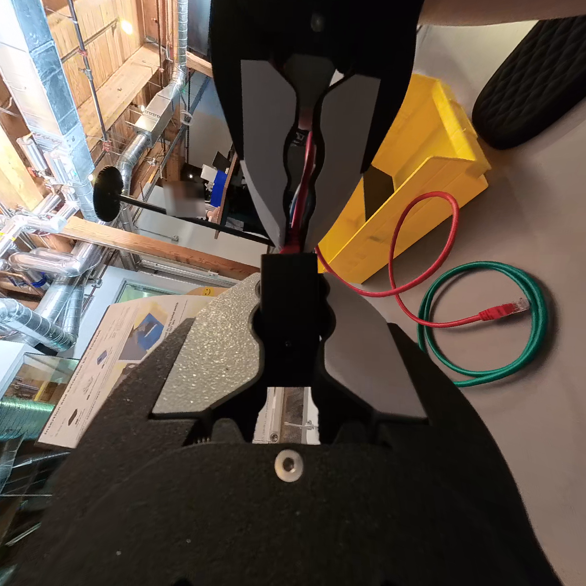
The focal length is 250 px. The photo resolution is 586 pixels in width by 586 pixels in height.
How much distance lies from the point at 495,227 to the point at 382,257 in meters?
0.168

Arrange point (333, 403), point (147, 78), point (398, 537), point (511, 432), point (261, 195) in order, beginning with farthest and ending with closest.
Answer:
point (147, 78)
point (511, 432)
point (261, 195)
point (333, 403)
point (398, 537)

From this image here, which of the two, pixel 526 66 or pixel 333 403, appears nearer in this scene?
pixel 333 403

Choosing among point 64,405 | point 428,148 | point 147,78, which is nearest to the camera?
point 428,148

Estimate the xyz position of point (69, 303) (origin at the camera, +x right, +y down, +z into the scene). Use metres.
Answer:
(-2.757, 0.134, 3.036)

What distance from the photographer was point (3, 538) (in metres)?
3.462

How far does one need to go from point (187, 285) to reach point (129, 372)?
4165 mm

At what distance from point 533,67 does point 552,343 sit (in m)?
0.298

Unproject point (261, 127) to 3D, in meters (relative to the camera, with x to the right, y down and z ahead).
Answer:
(-0.016, -0.082, 0.122)

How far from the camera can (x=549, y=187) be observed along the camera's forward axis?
0.243m

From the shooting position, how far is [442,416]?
0.206ft

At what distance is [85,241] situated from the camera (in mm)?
2784

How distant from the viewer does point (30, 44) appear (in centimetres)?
171.7

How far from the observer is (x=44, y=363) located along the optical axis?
7.894ft

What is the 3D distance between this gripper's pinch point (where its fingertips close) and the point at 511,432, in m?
0.252

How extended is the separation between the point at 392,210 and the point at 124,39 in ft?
20.836

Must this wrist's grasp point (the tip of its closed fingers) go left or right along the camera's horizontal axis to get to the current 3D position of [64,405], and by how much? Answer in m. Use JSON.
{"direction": "left", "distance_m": 0.428}

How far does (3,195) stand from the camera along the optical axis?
2.282 m

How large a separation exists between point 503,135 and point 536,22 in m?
0.158

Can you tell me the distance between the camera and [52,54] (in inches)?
74.65

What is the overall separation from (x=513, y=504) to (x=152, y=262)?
17.593 feet

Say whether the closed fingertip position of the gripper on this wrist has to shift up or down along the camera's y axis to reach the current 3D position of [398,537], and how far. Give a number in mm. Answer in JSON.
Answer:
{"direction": "down", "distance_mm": 49}

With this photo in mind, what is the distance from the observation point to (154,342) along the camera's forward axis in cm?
46.6

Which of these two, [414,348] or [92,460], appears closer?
[92,460]

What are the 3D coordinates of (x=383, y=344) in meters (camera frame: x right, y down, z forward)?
(0.031, 0.018, 0.084)

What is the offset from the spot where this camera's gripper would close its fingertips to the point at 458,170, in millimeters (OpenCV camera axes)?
(189, -131, 135)

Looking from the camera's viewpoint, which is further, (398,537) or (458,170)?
(458,170)
